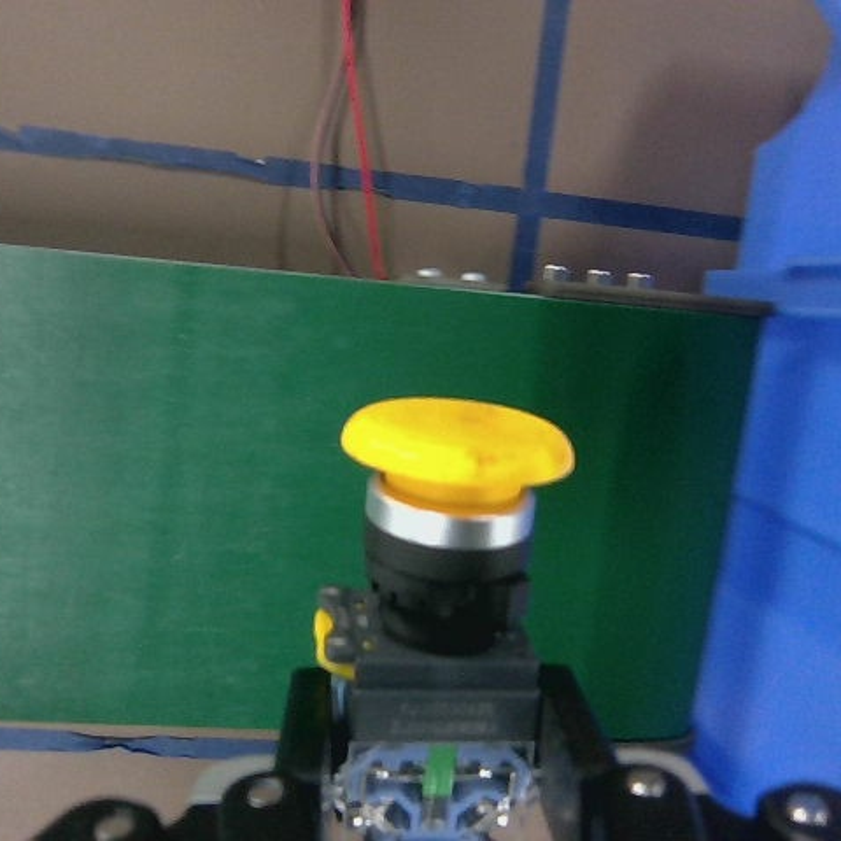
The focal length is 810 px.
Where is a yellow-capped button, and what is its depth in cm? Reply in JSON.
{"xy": [445, 454], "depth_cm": 14.1}
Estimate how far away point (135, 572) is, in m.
0.260
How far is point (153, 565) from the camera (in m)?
0.260
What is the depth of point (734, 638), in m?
0.298
